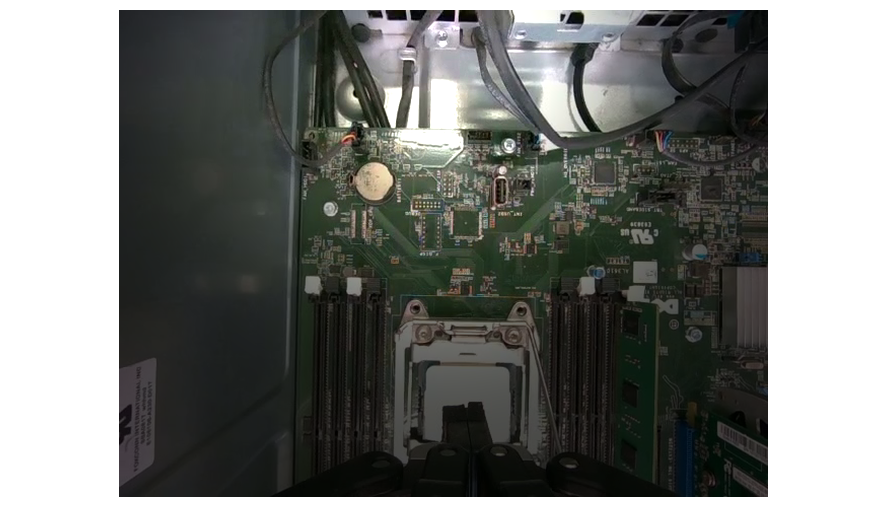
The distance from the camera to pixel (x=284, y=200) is 20.0 cm.
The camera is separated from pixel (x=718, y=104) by 20.8 cm.
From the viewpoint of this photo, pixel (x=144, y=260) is 10.6 cm away.
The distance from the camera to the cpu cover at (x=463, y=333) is 20.7 cm.
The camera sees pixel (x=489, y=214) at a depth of 21.4 cm.
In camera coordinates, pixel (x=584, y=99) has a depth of 22.7 cm.
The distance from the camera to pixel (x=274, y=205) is 18.9 cm.
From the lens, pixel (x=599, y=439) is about 20.8 cm away.
